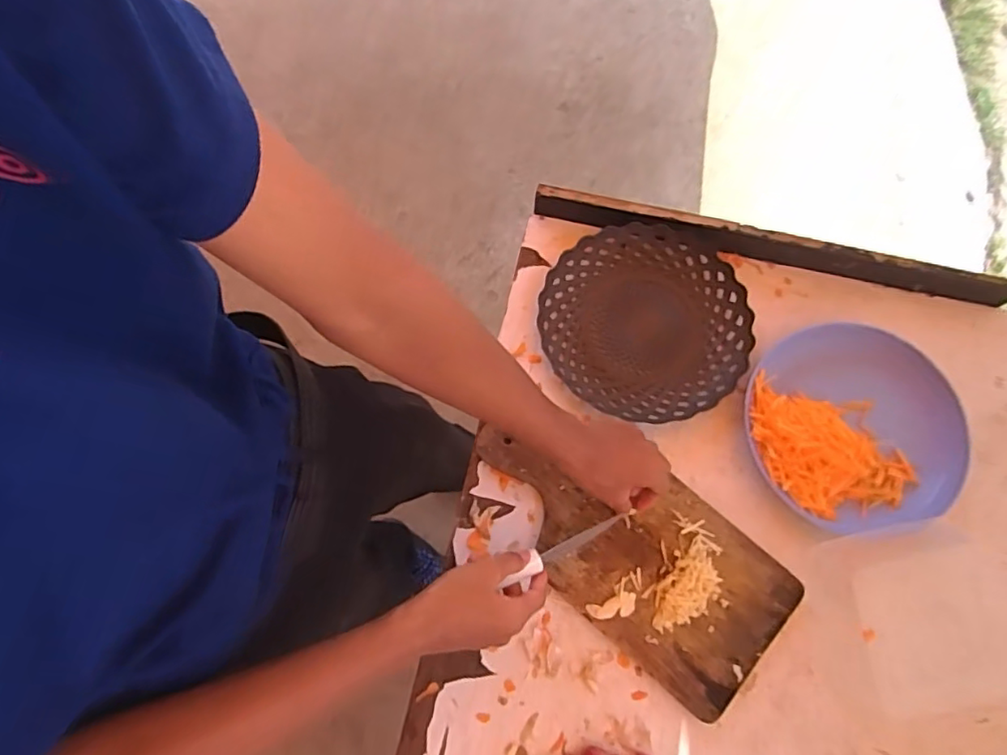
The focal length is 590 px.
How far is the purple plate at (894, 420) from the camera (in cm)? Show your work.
Edges: (745, 428), (967, 428)
Actual size ≈ 23.3 cm
Size in pixels = 967 − 745 = 222 px
Distance from the camera = focal length × actual size ÷ size in pixels = 590 × 23.3 ÷ 222 = 61.9 cm
